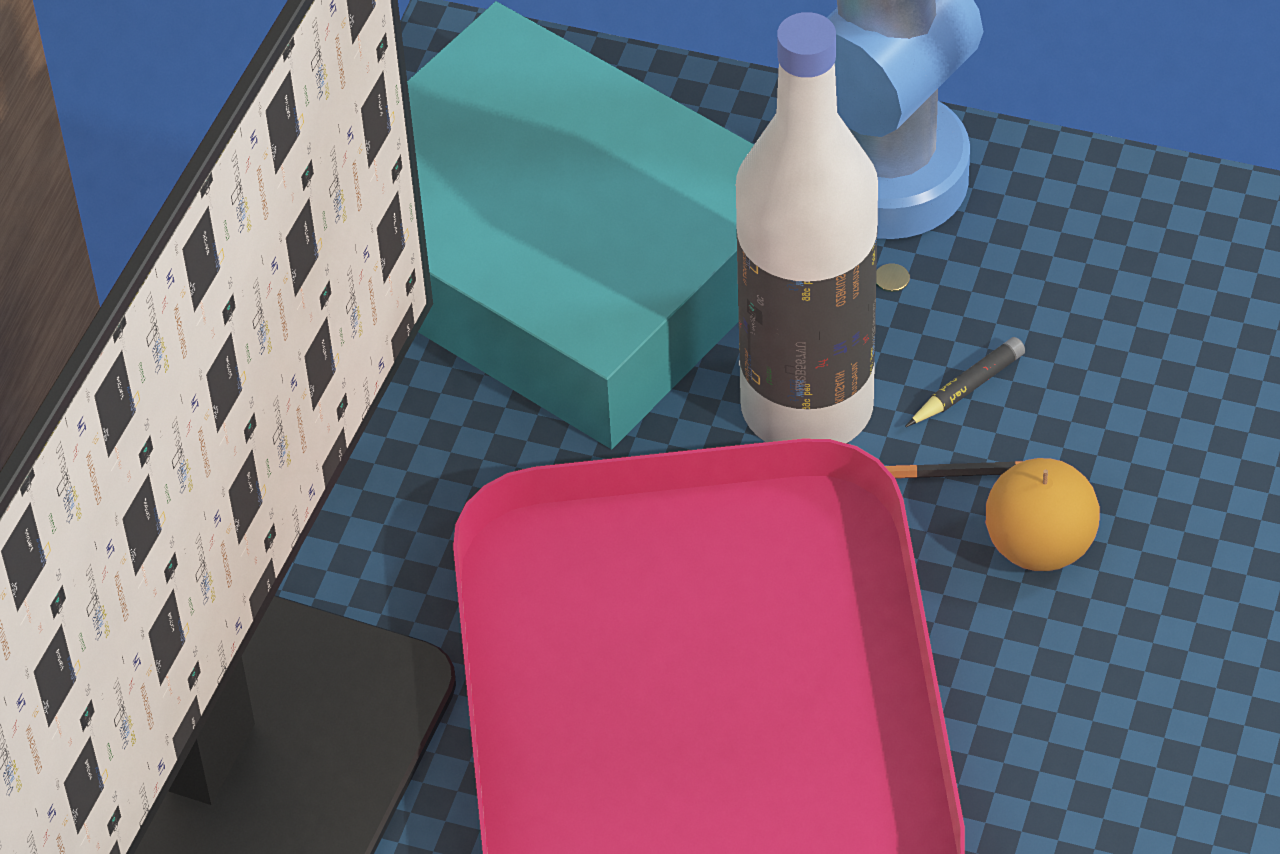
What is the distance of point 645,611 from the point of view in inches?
85.16

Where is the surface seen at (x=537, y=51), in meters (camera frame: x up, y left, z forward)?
(0.223, 0.061, 2.343)

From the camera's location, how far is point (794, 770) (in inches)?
82.50

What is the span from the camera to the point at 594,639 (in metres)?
2.153

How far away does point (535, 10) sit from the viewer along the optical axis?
3.680 m

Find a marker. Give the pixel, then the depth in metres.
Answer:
[970,379], 2.246 metres

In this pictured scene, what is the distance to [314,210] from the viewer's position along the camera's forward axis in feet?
6.433

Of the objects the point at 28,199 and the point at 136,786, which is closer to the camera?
the point at 136,786

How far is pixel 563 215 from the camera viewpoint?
226.2 centimetres

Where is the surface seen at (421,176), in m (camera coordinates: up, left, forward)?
(0.145, 0.126, 2.285)

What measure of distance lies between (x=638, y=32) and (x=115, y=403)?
6.307 feet

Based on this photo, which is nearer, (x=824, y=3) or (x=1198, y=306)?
(x=1198, y=306)

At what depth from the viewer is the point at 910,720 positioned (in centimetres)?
211.3

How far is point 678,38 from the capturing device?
11.979ft

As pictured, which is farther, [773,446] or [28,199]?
[28,199]

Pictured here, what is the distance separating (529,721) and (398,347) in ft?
0.705

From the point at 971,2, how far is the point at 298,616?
519mm

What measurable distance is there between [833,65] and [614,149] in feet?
0.940

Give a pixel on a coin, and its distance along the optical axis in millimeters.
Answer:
(892, 277), 2307 millimeters
